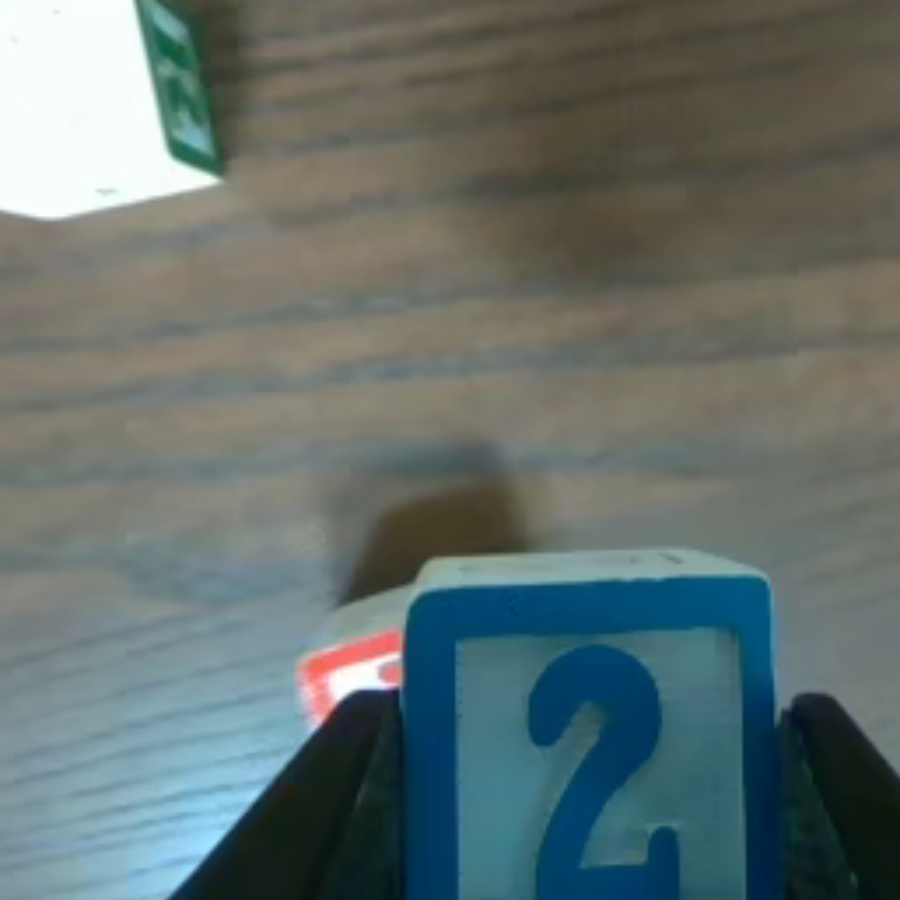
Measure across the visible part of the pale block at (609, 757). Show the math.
Real span ~ 2.8 cm
Endpoints: (408, 761), (776, 754)
Apparent span = sqrt((776 - 408)**2 + (761 - 754)**2) = 368 px
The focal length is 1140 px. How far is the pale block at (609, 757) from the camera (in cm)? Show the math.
Depth = focal length * real span / apparent span = 1140 * 2.8 / 368 = 8.7 cm
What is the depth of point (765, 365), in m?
0.197
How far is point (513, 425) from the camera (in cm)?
19.6
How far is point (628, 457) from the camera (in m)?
0.197
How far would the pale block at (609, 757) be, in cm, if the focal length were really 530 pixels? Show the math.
Depth = focal length * real span / apparent span = 530 * 2.8 / 368 = 4.0 cm
